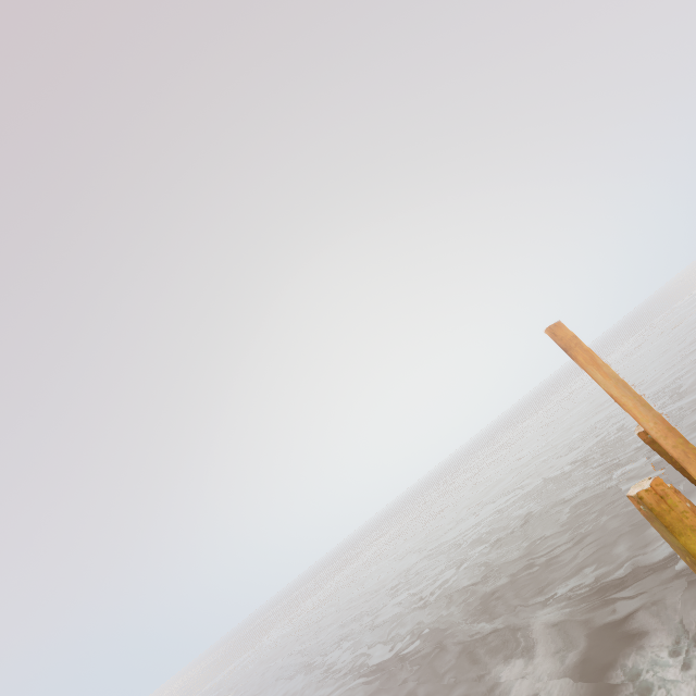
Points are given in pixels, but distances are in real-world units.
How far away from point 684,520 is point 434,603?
18894mm

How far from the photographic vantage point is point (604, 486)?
55.2ft

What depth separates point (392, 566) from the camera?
39406mm

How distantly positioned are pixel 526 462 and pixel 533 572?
25.9m

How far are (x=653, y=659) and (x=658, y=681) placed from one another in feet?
1.85

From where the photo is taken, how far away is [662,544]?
1009 centimetres

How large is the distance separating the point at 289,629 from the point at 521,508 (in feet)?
164

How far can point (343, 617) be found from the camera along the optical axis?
3338cm

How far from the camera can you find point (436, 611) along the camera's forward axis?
17781 mm

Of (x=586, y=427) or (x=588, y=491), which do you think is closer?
(x=588, y=491)

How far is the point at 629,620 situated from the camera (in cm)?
849

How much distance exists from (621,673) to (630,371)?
1791 inches

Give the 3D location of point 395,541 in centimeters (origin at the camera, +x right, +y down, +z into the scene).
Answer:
(806, 3290, 5931)

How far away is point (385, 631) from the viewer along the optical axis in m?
20.8

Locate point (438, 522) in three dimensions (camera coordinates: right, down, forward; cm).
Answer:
(1134, 2180, 4347)

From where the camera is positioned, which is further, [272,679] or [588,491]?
[272,679]

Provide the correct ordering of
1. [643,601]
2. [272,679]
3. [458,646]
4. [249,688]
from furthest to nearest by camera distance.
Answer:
[249,688]
[272,679]
[458,646]
[643,601]

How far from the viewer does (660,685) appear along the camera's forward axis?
657 cm

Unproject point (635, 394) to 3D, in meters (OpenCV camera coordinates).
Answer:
(4.35, 0.70, 5.26)

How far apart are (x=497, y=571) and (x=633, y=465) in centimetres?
820

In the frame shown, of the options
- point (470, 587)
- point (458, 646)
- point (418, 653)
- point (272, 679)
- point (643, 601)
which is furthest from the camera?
point (272, 679)

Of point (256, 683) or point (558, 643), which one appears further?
point (256, 683)

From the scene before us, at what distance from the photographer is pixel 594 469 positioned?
2006cm
